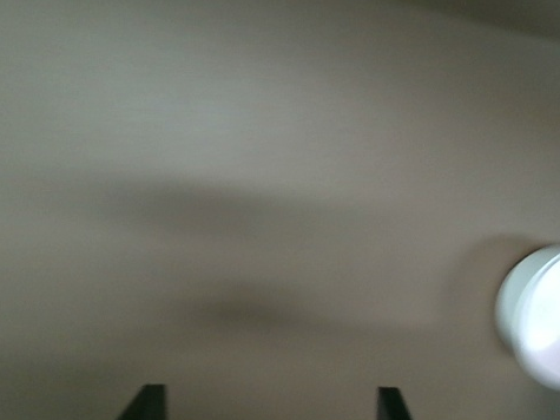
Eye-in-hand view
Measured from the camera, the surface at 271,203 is 36 cm away.
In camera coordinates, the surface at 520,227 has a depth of 39 cm.
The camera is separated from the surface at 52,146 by 33 cm.
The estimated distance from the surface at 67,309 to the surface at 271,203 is 17 cm.
